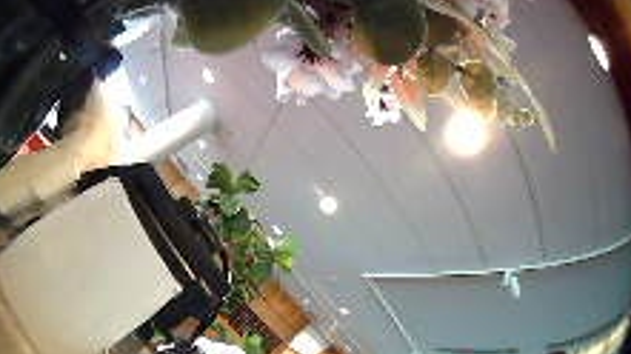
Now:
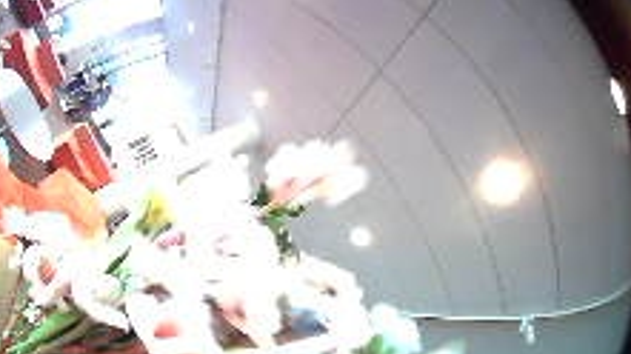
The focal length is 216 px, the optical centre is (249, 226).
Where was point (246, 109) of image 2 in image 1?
[199, 88]
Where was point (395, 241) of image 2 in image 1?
[361, 200]
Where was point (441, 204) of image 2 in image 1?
[402, 158]
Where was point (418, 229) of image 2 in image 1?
[382, 186]
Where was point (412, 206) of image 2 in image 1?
[373, 164]
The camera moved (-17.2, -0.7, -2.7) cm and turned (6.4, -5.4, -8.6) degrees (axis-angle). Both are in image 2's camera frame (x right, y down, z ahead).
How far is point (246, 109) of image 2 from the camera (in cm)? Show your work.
In image 1: (199, 88)
Lens distortion: too large to triangulate
Depth by eye: about 307.1 cm
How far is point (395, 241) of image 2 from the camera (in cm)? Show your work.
In image 1: (361, 200)
Lens distortion: too large to triangulate
Depth by eye: about 202.1 cm
